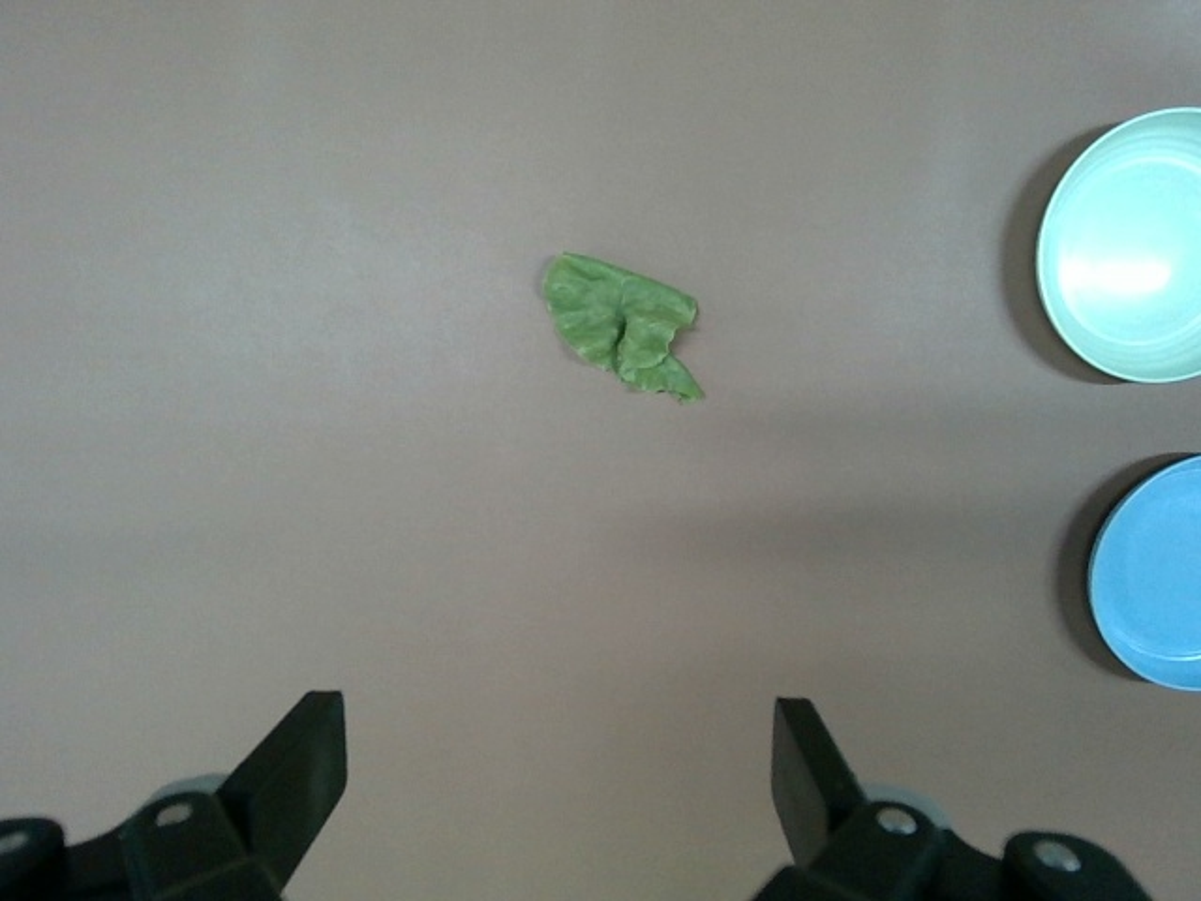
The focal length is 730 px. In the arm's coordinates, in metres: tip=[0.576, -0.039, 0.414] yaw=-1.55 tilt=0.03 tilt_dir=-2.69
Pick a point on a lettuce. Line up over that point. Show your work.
Lettuce: at (623, 325)
Spot straight below the gripper: (587, 475)
Gap right in the image ≈ 0.030 m
Gap up in the image ≈ 0.116 m
Image right, in the arm's axes = (cos(yaw), sin(yaw)) = (cos(-1.55), sin(-1.55)) = (0.021, -1.000)
Image up, in the arm's axes = (-sin(yaw), cos(yaw)) = (1.000, 0.021)
Move = gap right × image right + gap up × image up = 0.030 × (0.021, -1.000) + 0.116 × (1.000, 0.021) = (0.117, -0.028) m
New position = tip + move = (0.576, -0.039) + (0.117, -0.028) = (0.693, -0.067) m
Length of the move = √(0.117² + (-0.028)²) = 0.120 m
Lined up to begin with (within 0.02 m)? 0.120 ≥ 0.02, so no
